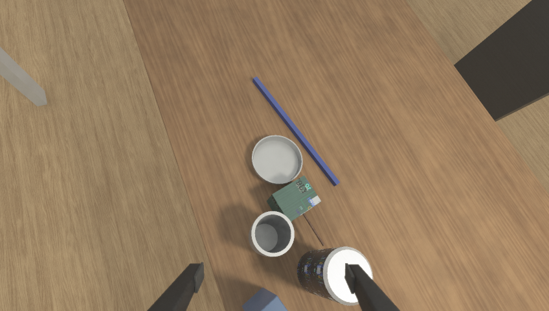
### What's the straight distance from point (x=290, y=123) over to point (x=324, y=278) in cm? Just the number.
29

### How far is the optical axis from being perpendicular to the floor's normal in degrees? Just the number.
65

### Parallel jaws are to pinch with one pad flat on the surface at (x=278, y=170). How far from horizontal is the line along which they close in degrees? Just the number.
90

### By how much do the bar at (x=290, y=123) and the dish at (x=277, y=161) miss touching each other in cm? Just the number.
2

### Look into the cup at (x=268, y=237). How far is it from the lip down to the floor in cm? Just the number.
7

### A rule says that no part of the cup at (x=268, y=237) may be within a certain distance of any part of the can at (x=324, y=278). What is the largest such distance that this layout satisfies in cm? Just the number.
4

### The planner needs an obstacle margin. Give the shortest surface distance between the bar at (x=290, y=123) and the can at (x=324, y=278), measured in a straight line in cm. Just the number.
12

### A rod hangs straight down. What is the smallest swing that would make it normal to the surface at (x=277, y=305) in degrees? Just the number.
0

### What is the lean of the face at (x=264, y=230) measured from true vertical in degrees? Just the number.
90

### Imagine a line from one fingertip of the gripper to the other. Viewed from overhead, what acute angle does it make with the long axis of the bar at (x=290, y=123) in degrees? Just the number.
53

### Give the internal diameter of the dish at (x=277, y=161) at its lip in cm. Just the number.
9

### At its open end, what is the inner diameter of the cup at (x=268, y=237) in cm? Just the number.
5

